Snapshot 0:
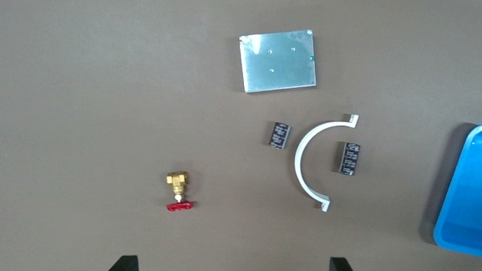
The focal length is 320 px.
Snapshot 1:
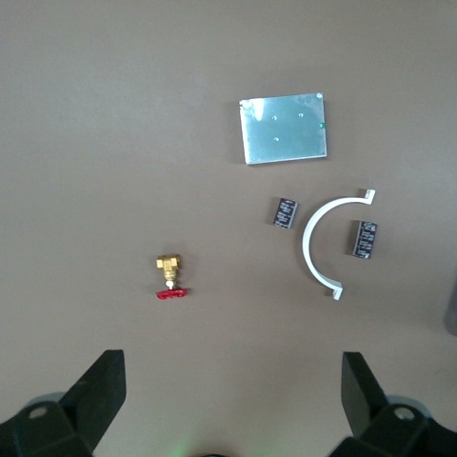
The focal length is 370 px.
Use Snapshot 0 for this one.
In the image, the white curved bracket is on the right.
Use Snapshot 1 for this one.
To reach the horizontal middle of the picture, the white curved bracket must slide left.
